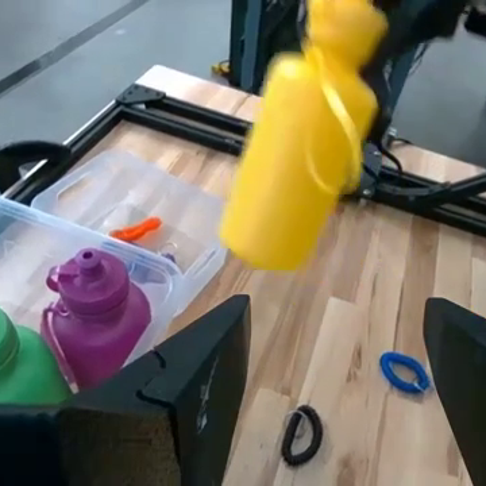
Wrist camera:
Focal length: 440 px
Pointing the fingers straight at the yellow bottle at [300, 166] calls for a shift of 0.9 centimetres left and 1.0 centimetres up.
Centering the tool tip on the purple bottle at [96, 321] calls for a sideways translation of 15.8 centimetres left.
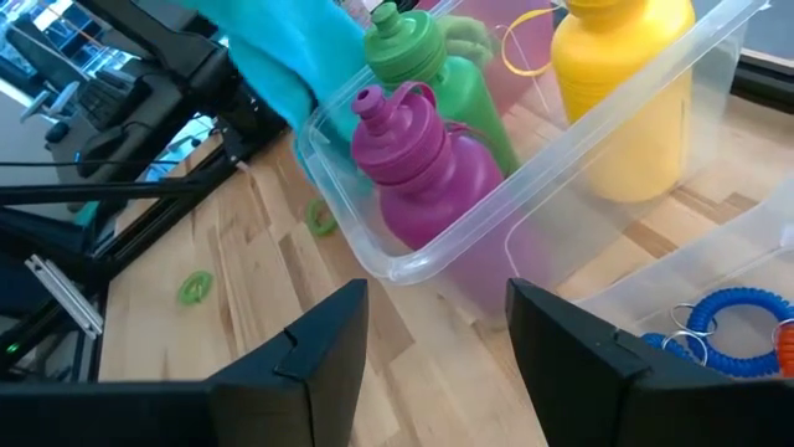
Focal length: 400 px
Pointing the fingers straight at the teal cloth at [295, 37] calls for a shift of 9.1 centimetres left and 8.1 centimetres up.
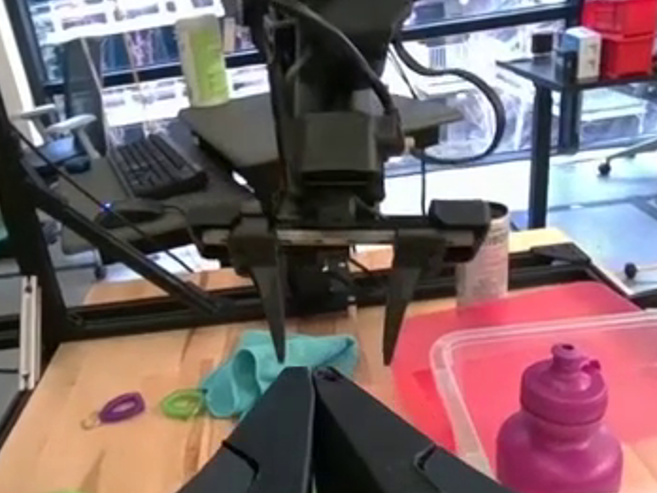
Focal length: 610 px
Pointing the fingers straight at the purple bottle at [559, 454] calls for a shift of 15.8 centimetres right and 15.3 centimetres down.
